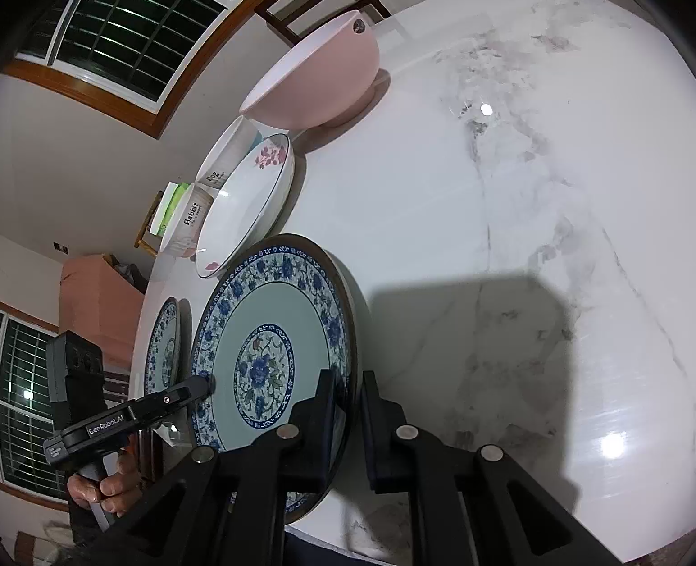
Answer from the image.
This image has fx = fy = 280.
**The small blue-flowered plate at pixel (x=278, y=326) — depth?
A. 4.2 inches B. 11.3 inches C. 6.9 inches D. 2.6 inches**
C

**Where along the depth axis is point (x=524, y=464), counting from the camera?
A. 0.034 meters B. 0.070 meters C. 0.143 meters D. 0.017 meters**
B

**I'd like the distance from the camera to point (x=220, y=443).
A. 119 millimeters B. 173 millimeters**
B

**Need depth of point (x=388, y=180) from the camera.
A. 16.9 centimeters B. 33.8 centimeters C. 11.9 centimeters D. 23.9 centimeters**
A

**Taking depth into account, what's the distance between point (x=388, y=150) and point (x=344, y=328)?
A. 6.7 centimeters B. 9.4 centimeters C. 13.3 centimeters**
C

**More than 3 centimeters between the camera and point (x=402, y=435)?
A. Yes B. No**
A

